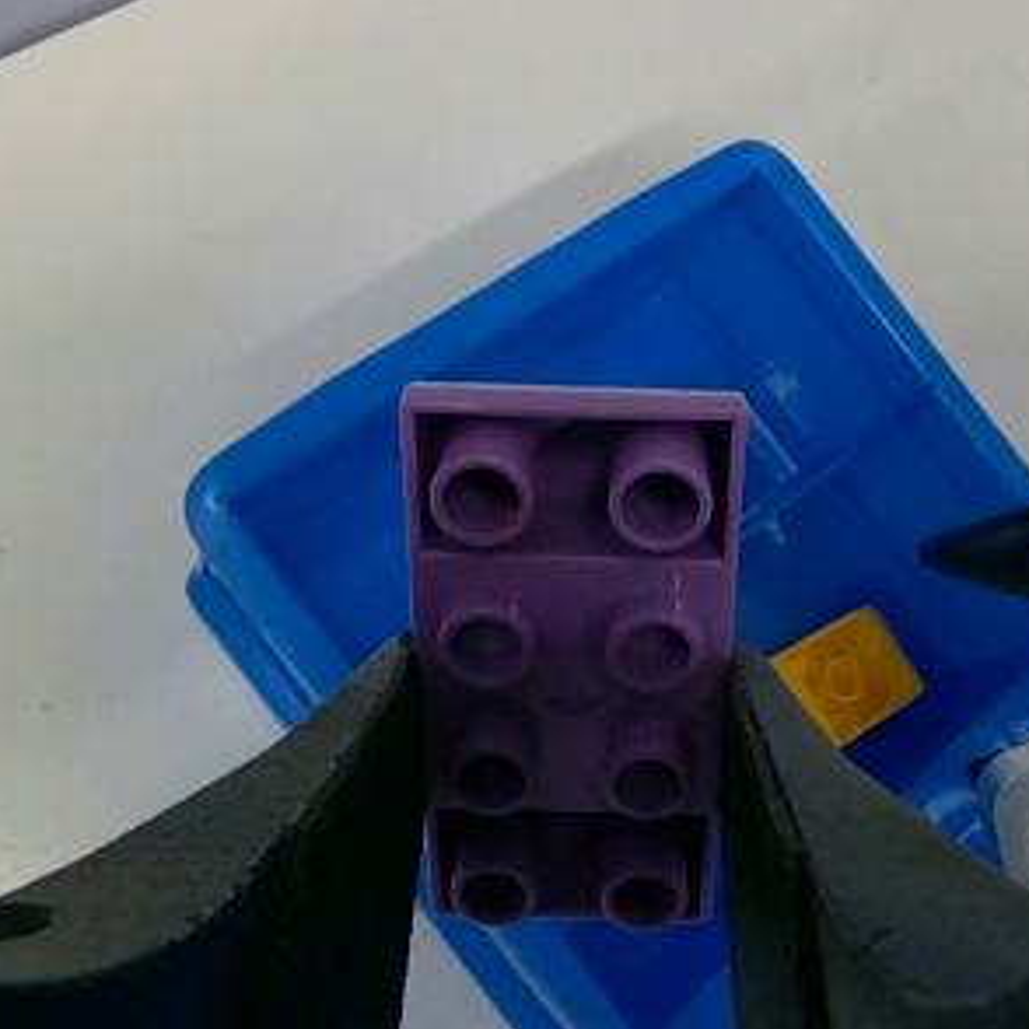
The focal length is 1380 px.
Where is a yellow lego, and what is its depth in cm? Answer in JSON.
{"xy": [848, 670], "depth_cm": 42.1}
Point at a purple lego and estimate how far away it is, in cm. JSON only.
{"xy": [575, 512], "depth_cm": 13.6}
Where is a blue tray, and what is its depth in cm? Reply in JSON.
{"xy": [722, 278], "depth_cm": 43.2}
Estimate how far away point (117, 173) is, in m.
0.414
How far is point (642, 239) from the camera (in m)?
0.372
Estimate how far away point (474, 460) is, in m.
0.129
